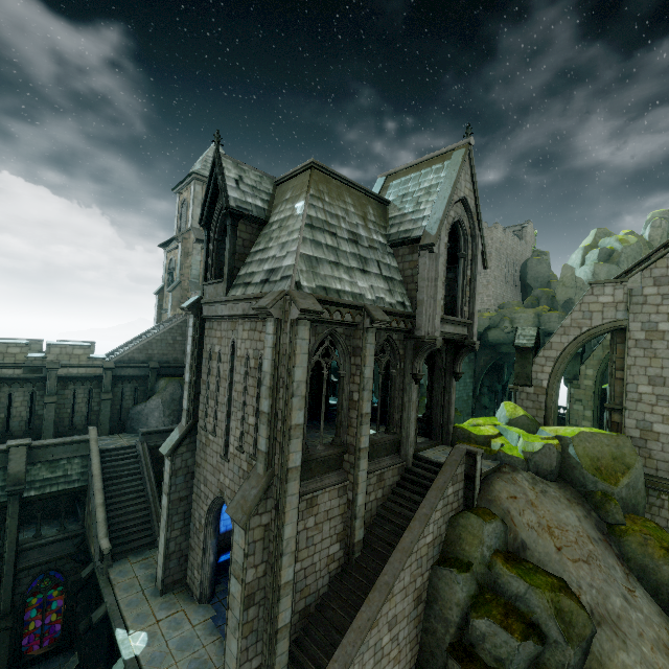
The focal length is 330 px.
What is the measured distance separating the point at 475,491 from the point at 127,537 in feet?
57.1

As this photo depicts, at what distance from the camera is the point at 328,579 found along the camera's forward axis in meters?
11.9

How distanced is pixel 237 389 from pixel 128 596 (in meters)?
10.5

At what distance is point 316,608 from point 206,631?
4916 millimetres

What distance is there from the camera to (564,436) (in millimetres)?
15266

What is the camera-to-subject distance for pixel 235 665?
9617mm

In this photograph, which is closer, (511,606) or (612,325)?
(511,606)

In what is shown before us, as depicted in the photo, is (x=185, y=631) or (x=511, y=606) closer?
(x=511, y=606)

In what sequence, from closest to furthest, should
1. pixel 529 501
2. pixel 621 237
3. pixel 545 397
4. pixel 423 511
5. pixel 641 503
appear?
pixel 423 511, pixel 529 501, pixel 641 503, pixel 545 397, pixel 621 237

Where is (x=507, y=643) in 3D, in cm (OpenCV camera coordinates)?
(525, 937, 1015)

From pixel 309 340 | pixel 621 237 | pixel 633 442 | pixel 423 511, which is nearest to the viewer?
pixel 309 340

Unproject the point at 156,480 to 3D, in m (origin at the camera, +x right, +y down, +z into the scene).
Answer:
(-11.40, 9.32, 21.39)

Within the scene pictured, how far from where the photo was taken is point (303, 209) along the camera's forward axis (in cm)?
1263

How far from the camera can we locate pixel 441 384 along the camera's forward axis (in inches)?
689

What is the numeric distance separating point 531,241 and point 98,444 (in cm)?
6245

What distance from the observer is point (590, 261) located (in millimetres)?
35312

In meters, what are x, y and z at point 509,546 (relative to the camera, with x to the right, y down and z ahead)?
(6.52, 7.88, 12.45)

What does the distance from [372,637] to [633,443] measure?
49.2ft

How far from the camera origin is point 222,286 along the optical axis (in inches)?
543

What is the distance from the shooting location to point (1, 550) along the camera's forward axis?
53.8 ft

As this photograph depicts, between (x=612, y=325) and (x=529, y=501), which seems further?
(x=612, y=325)

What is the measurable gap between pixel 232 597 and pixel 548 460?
13.3 meters

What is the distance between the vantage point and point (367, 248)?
47.7 feet
